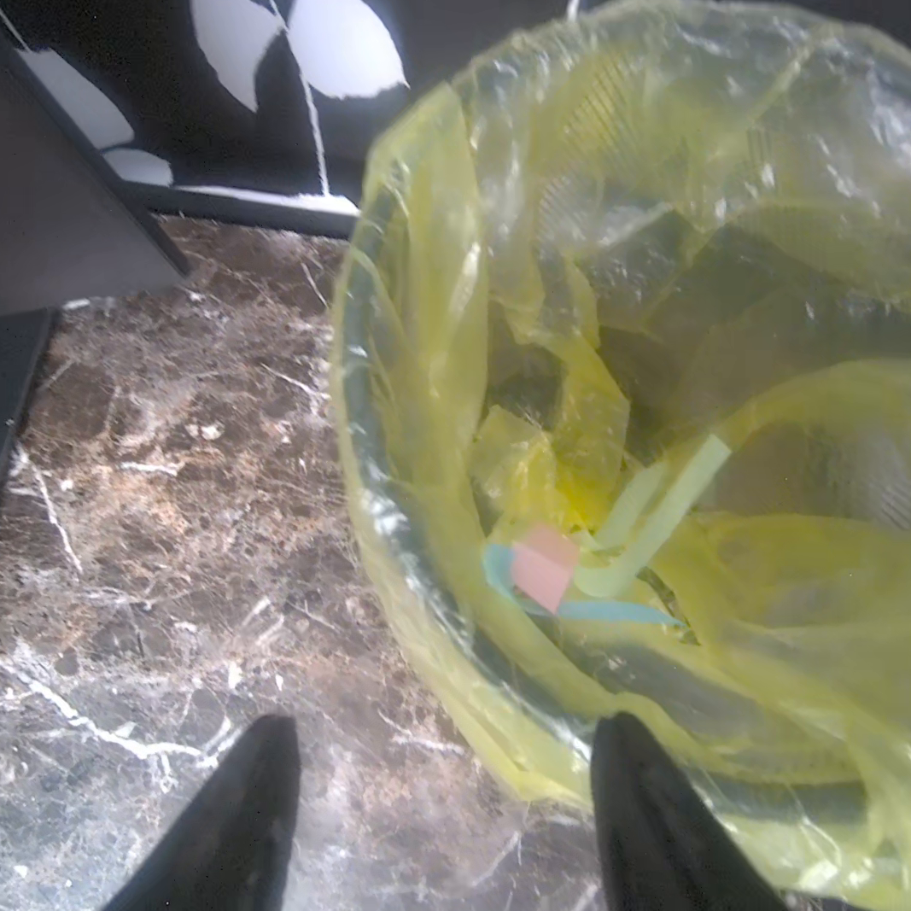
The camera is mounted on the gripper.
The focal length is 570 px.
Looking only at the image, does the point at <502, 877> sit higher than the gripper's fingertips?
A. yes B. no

B. no

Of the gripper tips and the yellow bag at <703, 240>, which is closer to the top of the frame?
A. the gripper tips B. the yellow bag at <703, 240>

B. the yellow bag at <703, 240>

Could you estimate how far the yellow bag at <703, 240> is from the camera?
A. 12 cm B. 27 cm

B. 27 cm

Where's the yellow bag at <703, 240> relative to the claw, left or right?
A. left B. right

B. right

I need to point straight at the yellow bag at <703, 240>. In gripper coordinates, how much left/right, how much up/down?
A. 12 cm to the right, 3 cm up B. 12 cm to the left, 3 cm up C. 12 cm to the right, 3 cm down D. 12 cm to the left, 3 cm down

A. 12 cm to the right, 3 cm up

